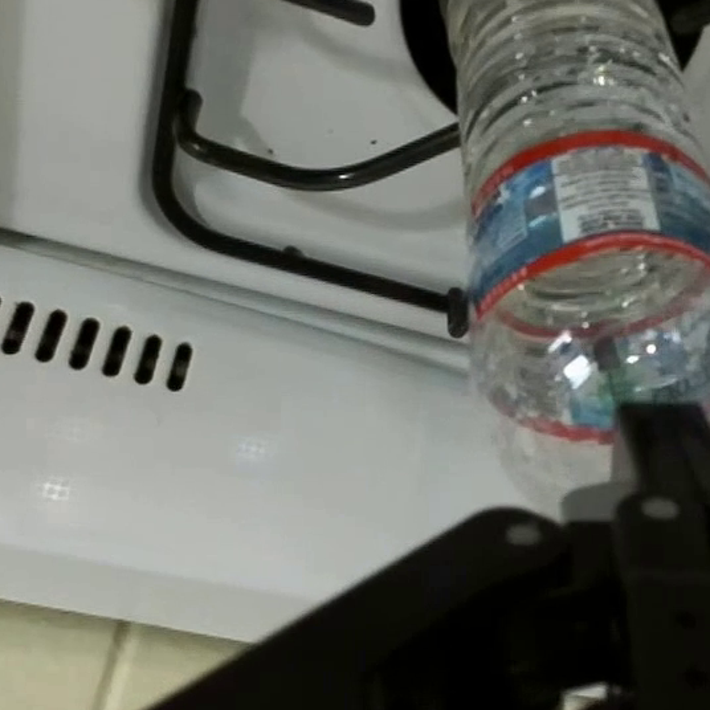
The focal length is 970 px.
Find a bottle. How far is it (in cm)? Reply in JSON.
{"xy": [615, 313], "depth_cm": 18.0}
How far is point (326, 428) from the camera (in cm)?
35.3
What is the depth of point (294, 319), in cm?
37.1
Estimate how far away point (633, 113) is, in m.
0.210
